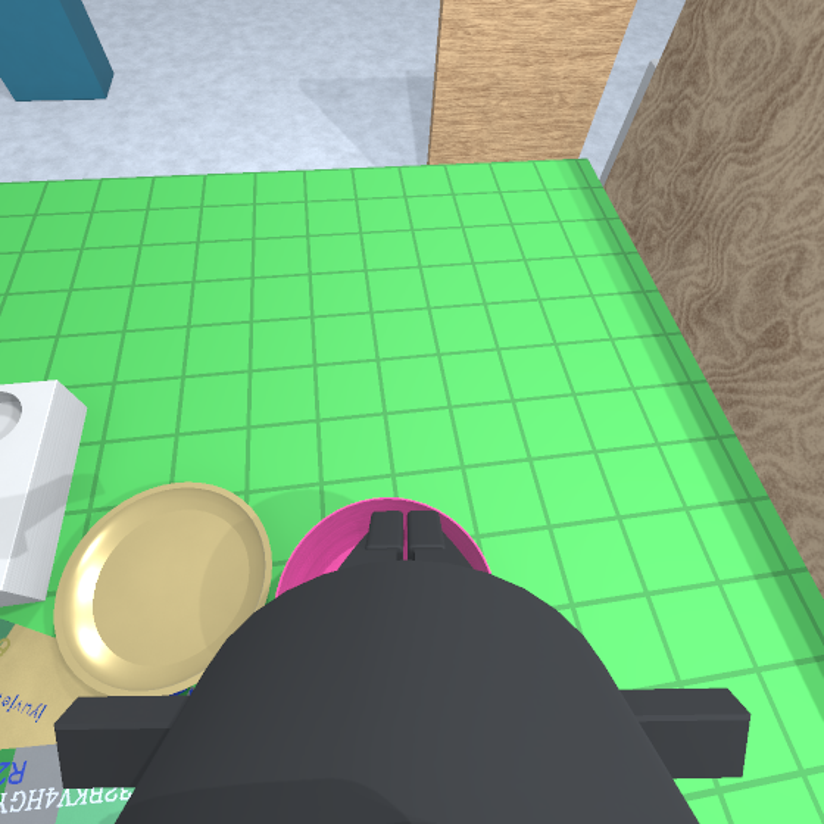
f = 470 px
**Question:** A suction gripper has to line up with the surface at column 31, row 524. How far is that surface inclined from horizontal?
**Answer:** ~90°.

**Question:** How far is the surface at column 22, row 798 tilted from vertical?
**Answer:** ~90°.

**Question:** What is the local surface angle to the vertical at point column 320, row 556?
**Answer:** ~10°.

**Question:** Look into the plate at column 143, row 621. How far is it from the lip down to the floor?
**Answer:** ~0.4 in.

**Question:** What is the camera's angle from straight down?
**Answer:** ~30°.

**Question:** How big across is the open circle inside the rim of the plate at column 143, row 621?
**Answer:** ~4.9 in.

